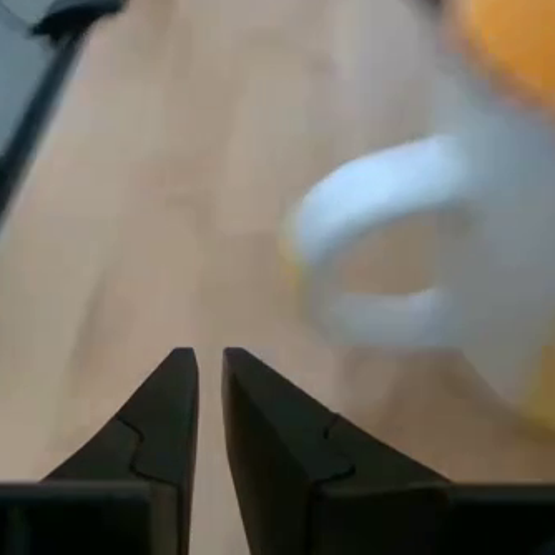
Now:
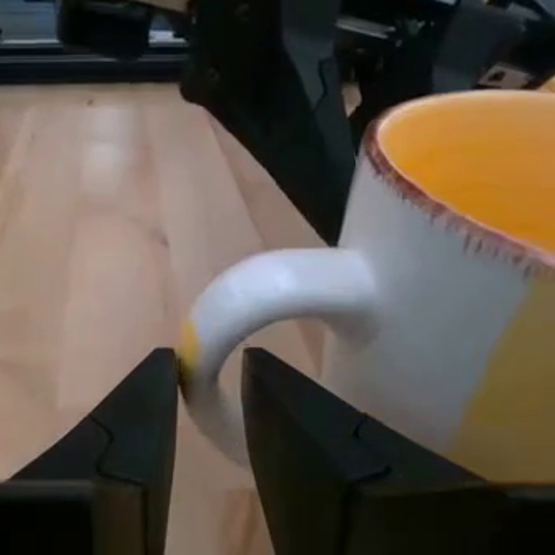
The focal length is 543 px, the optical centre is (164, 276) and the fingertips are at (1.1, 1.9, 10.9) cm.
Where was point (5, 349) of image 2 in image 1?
[183, 183]
